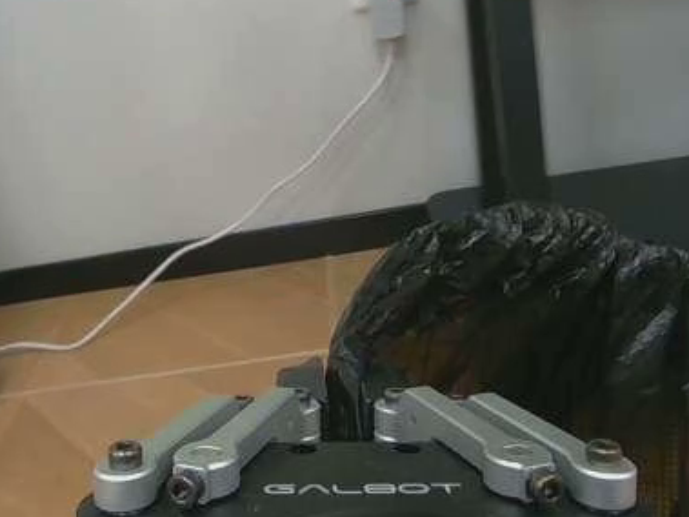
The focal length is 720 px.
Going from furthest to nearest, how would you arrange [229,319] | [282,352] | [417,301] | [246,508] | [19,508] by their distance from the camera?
[229,319]
[282,352]
[19,508]
[417,301]
[246,508]

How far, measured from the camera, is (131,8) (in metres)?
0.886

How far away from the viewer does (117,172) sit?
0.997 metres

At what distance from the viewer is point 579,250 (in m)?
0.260

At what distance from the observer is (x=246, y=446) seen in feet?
0.502

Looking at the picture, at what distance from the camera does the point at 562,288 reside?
0.262 m

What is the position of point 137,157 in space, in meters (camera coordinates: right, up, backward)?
(-0.292, 0.142, -0.987)

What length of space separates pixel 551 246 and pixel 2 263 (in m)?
1.002

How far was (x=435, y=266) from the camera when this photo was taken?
0.800ft

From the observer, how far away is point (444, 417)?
161 millimetres

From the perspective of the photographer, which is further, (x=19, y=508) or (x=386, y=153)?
(x=386, y=153)

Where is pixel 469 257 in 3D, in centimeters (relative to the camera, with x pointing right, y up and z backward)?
(4.3, 0.0, -24.9)

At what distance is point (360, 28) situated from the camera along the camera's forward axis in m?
0.913

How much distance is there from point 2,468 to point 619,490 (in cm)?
79.5

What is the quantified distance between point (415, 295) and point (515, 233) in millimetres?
47

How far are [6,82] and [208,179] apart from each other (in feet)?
0.987

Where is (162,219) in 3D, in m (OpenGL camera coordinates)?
(-0.268, 0.057, -1.038)

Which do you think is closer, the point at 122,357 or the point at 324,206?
the point at 122,357

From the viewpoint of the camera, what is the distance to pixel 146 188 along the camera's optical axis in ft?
3.320

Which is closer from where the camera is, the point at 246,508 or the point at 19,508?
the point at 246,508

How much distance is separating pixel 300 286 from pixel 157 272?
202 millimetres

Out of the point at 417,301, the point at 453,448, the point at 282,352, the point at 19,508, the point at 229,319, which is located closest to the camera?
the point at 453,448

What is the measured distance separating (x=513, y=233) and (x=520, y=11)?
457 millimetres
